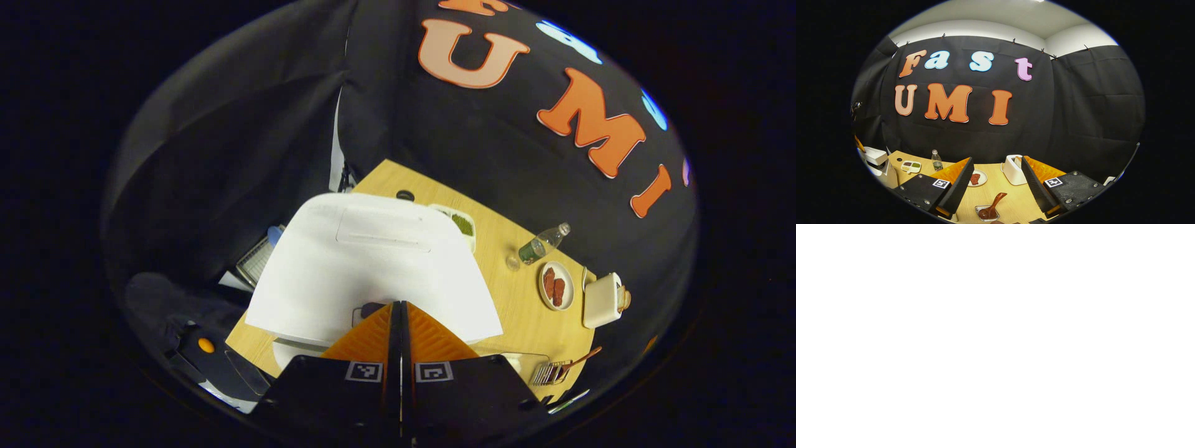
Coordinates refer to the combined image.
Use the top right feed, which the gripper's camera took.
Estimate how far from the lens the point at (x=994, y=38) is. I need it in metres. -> 0.752 m
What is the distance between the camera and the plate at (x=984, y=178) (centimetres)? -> 51.0 cm
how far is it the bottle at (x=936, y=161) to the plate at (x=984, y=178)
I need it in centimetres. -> 31.4 cm
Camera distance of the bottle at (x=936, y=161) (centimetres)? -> 44.3 cm
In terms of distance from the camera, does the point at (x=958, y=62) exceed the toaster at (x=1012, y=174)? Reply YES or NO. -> YES
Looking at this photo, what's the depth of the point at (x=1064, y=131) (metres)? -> 0.768 m
